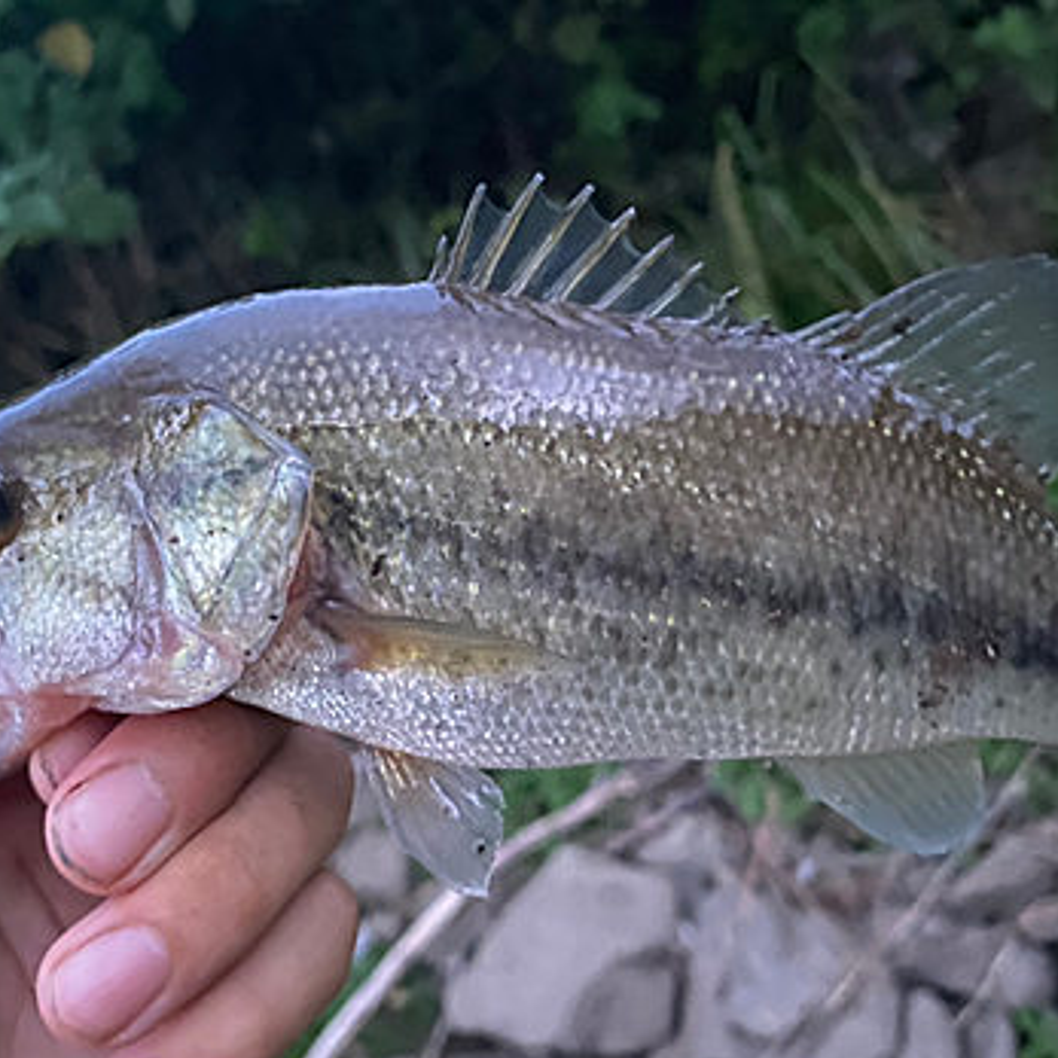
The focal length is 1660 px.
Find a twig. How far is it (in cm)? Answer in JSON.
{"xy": [910, 913], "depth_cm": 78.9}
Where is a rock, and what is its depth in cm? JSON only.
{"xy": [574, 961], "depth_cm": 79.9}
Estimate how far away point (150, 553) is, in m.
0.435
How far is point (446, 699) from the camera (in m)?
0.447
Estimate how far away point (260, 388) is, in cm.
43.9
